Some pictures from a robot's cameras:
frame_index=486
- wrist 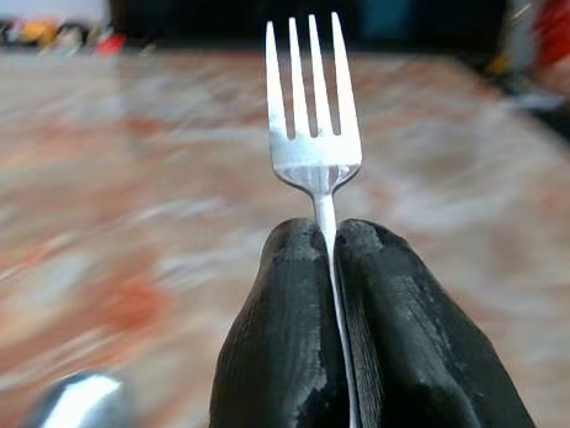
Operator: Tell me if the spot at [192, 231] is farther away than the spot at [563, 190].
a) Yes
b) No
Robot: b) No
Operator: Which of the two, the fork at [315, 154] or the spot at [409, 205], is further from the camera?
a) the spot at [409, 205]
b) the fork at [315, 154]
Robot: a) the spot at [409, 205]
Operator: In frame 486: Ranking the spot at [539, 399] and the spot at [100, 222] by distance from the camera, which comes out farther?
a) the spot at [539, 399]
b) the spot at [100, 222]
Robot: b) the spot at [100, 222]
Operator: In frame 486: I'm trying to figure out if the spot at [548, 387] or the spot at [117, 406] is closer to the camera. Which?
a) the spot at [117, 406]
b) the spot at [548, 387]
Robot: a) the spot at [117, 406]
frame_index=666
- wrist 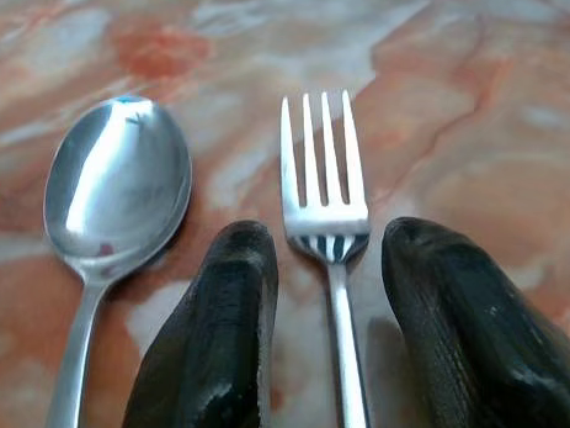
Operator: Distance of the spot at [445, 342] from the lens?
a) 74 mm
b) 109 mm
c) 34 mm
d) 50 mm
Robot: a) 74 mm
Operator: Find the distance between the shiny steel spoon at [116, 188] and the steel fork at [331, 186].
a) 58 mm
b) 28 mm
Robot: a) 58 mm
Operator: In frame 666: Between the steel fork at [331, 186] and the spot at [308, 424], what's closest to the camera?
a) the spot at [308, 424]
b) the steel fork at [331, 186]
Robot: a) the spot at [308, 424]
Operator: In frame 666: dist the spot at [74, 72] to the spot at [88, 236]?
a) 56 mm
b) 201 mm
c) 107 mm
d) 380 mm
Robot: c) 107 mm
